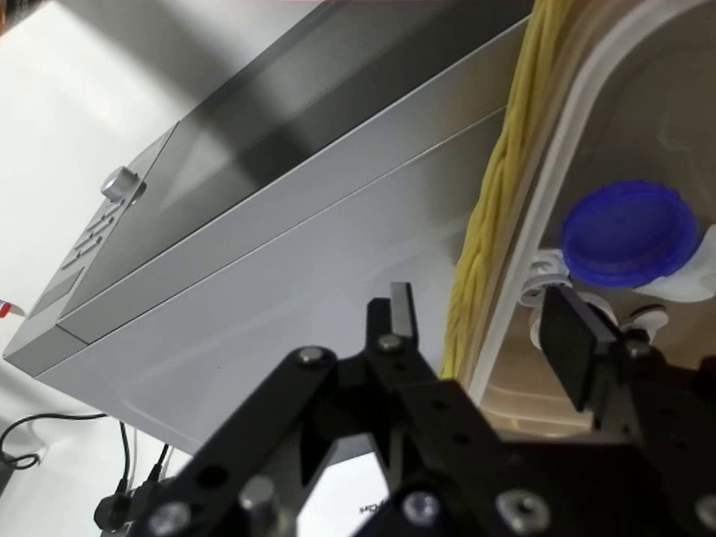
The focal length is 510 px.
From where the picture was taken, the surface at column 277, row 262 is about 0.256 metres away.
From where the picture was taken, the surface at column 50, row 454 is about 1.016 metres away.
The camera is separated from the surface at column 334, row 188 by 0.221 metres.
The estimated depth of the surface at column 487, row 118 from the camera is 0.192 metres.
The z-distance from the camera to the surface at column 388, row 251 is 0.246 metres.
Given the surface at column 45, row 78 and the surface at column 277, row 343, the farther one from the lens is the surface at column 45, row 78.
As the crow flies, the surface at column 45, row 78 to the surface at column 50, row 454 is 0.835 metres.
